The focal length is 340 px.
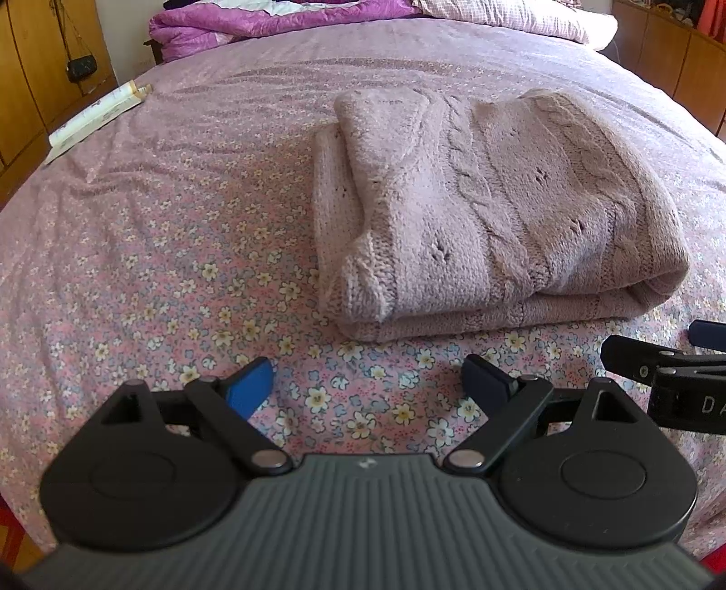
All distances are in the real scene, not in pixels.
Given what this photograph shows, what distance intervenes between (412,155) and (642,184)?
0.13 m

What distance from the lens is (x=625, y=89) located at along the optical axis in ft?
1.70

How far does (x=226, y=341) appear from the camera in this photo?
15.3cm

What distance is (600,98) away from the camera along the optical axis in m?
0.42

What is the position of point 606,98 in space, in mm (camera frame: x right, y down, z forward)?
(434, -325, 430)

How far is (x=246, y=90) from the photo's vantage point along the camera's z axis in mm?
431

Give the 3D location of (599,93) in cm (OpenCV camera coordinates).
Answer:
(42.3, -33.5, 43.6)

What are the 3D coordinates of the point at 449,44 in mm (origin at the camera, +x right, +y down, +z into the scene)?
(178, -505, 589)

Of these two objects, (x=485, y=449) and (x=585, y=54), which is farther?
(x=585, y=54)

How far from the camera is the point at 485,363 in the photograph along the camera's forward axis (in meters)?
0.12

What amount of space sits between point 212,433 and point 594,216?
168mm

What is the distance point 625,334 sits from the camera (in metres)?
0.15

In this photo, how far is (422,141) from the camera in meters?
0.17

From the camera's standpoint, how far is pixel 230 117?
354mm

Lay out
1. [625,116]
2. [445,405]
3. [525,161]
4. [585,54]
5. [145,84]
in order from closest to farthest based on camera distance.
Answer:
[445,405]
[525,161]
[625,116]
[145,84]
[585,54]

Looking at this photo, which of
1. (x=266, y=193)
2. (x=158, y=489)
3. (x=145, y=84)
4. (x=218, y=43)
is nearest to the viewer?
(x=158, y=489)

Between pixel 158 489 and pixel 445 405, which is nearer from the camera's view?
pixel 158 489

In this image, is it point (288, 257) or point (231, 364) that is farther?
point (288, 257)

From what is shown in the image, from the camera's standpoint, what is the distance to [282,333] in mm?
156

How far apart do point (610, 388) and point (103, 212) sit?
0.38m

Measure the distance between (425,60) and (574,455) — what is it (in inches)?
22.75

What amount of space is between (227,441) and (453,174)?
156 millimetres

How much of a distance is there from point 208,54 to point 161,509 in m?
1.13
